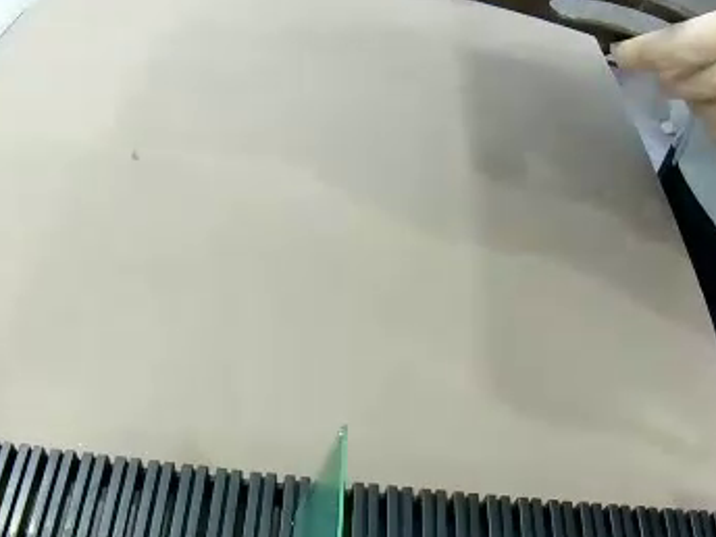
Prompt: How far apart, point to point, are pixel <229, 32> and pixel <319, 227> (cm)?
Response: 29.1

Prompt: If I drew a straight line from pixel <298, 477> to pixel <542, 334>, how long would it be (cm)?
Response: 18.9

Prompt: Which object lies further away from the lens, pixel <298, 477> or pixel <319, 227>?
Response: pixel <319, 227>

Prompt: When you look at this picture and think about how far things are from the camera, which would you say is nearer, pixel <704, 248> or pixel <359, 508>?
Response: pixel <359, 508>

